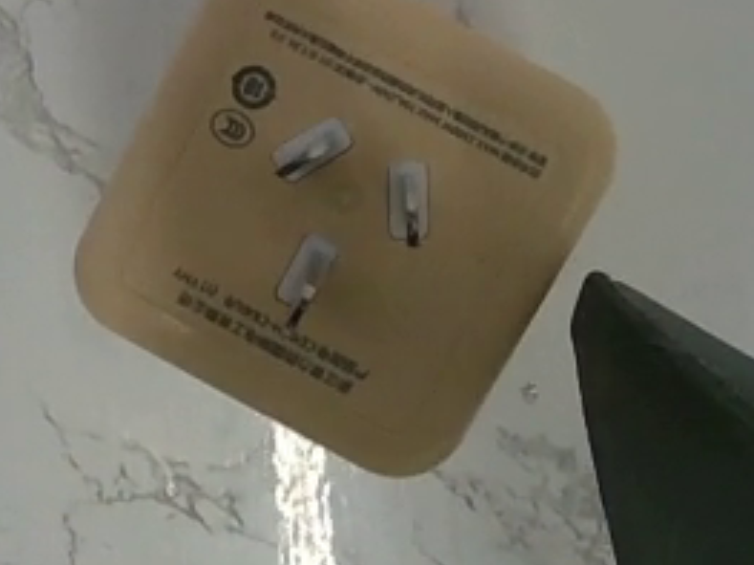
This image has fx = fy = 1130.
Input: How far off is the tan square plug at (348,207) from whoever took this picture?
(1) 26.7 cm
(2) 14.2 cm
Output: 2
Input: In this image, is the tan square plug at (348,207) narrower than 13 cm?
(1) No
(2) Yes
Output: 2
